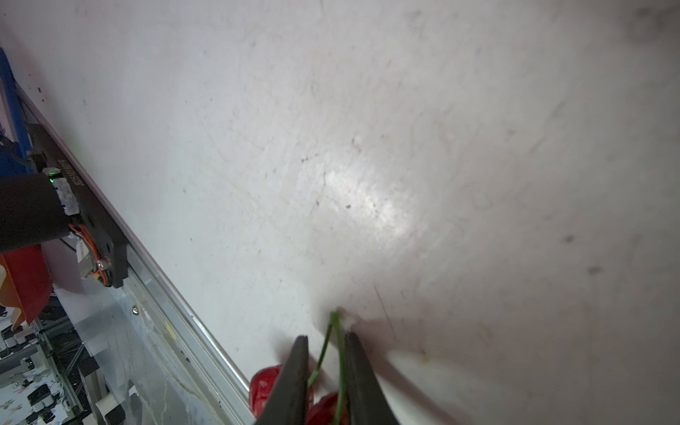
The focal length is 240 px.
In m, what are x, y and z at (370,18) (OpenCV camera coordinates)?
(0.011, -0.047, 0.062)

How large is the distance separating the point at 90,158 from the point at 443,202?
0.29 m

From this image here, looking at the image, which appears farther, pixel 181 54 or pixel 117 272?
pixel 117 272

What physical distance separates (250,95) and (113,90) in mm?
128

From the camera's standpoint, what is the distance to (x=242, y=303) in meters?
0.13

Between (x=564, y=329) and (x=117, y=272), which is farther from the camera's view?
(x=117, y=272)

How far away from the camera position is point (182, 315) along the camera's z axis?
19.0 cm

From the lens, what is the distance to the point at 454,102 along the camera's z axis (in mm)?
57

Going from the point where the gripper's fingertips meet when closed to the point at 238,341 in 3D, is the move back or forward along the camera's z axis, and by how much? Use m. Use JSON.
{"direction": "forward", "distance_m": 0.054}

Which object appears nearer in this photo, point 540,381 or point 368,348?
point 540,381

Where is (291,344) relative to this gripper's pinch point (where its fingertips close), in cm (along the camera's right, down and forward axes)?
(-1.7, 1.1, 2.3)

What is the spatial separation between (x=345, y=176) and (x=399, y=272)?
3.4cm

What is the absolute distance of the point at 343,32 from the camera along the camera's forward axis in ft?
0.22

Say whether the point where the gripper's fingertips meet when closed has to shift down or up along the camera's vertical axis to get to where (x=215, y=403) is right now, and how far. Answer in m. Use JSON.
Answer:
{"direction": "down", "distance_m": 0.097}

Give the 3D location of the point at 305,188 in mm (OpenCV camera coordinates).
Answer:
(-8, -8, 89)

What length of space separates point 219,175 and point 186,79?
0.140 feet

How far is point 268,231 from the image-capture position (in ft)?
0.35

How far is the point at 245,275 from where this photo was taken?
12.4cm

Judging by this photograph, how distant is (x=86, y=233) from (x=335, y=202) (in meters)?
0.29

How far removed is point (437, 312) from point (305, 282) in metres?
0.05

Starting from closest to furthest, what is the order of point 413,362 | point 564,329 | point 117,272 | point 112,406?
1. point 564,329
2. point 413,362
3. point 117,272
4. point 112,406

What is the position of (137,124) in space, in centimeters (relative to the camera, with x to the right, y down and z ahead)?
(-11.6, -5.0, 14.6)

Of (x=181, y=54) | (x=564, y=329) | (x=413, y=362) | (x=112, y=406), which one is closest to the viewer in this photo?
(x=564, y=329)

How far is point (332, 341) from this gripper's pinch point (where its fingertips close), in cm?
0.8

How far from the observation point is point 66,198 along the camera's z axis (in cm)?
22.9

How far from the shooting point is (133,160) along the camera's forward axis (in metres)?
0.16

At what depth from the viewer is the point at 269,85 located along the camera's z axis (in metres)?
0.09
